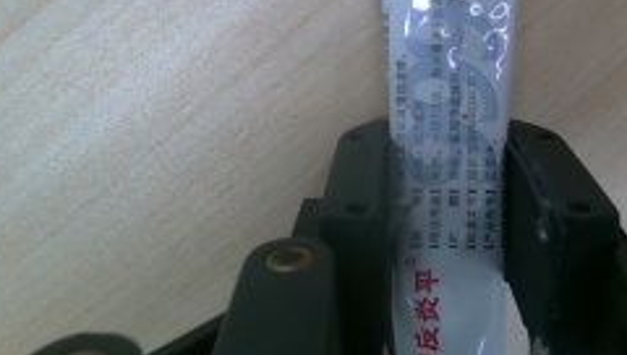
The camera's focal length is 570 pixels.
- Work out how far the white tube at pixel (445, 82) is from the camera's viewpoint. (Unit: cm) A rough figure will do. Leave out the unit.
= 8
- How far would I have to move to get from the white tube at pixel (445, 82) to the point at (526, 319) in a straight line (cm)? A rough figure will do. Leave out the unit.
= 4
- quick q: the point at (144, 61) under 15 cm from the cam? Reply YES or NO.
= YES
